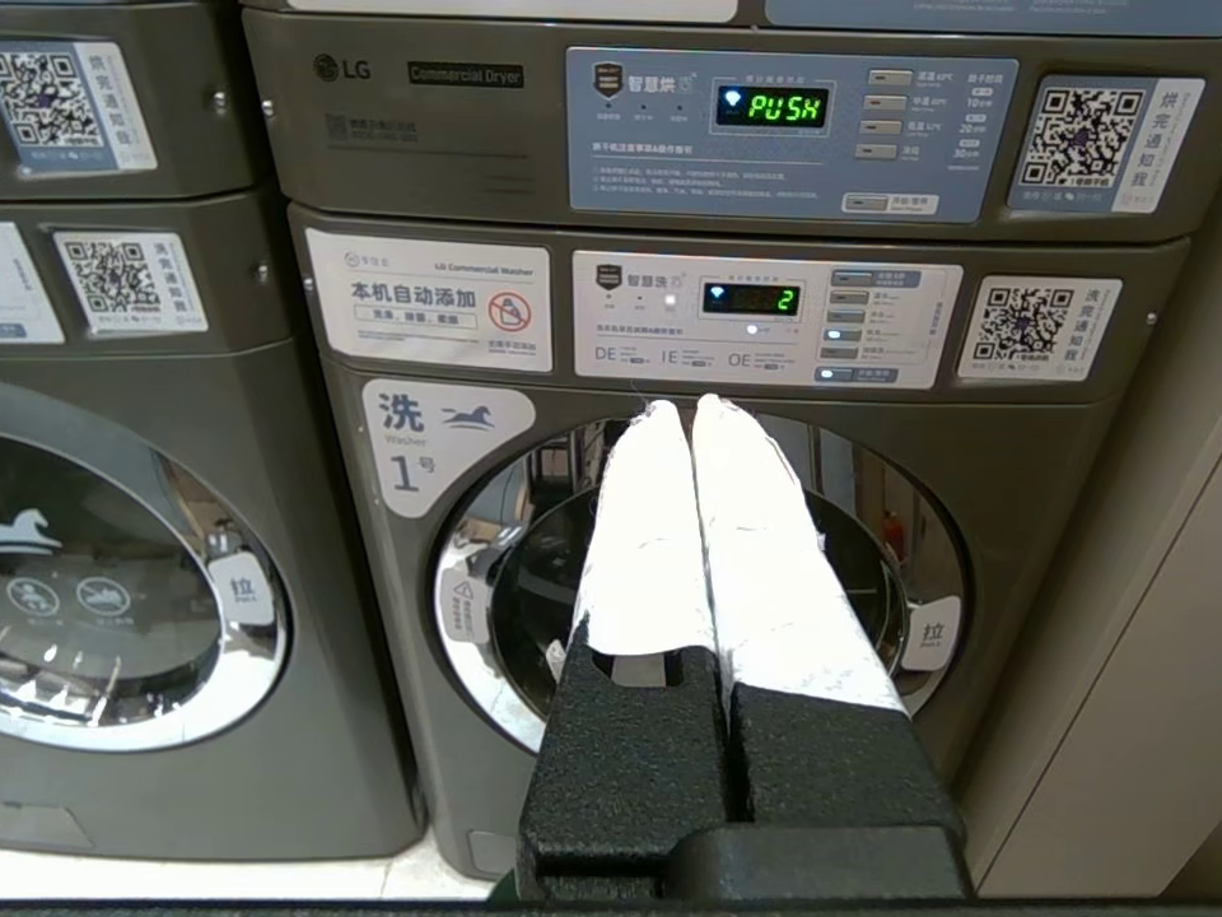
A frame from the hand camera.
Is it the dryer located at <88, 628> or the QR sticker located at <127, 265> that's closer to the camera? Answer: The nearer one is the QR sticker.
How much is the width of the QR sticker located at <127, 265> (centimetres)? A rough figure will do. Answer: About 10 cm, judging by the image.
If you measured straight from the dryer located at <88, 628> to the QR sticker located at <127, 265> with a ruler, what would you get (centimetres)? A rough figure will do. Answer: Roughly 48 cm.
